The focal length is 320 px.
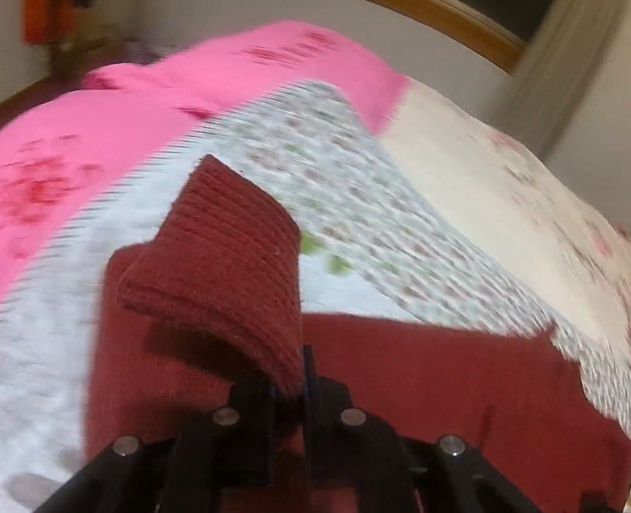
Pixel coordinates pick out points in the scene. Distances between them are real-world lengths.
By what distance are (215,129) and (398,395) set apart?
27.3cm

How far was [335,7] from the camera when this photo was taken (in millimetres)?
1251

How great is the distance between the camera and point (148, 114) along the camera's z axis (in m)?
0.25

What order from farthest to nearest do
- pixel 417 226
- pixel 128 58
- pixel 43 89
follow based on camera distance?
1. pixel 128 58
2. pixel 43 89
3. pixel 417 226

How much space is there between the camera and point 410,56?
129.8 cm

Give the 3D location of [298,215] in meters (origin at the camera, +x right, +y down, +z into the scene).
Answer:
(-0.016, -0.037, 0.294)

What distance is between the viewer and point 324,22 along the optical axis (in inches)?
51.99

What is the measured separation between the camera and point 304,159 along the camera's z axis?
0.32 meters

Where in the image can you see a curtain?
[564,28]

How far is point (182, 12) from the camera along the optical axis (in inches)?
56.20

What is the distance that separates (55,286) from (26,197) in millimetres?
81

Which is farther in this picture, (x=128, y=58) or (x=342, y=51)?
(x=128, y=58)

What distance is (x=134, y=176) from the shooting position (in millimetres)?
204

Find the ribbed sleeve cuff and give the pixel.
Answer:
(223,269)

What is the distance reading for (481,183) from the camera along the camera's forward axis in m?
0.57

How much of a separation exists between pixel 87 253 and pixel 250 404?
0.541 feet

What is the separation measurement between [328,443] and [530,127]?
159.6 cm

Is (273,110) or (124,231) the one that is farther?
(273,110)

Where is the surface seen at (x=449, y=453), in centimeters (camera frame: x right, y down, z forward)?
(3.2, 4.5, 6.0)
